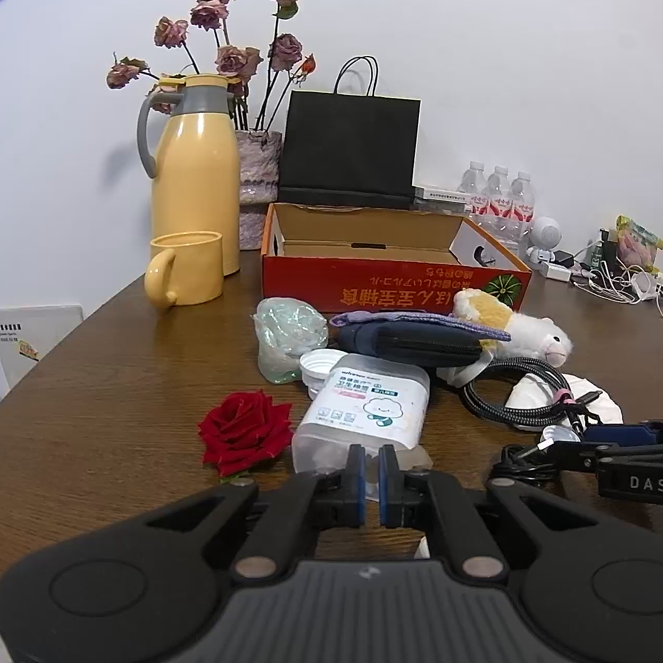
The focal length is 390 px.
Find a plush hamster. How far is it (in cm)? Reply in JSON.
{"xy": [536, 338], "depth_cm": 32.6}
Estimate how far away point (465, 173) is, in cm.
78.4
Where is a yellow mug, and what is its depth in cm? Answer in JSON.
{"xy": [184, 272], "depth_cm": 40.6}
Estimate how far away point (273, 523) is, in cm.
7.3
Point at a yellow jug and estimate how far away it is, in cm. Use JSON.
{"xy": [195, 169], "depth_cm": 43.7}
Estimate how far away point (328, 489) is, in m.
0.102
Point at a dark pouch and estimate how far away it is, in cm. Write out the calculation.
Location: (426, 345)
Edges: (407, 363), (411, 322)
Apparent size = sqrt((411 - 407)^2 + (363 - 322)^2) = 41 px
Real size: about 2.5 cm
Depth = focal length * real size / apparent size = 390 * 2.5 / 41 = 23.8 cm
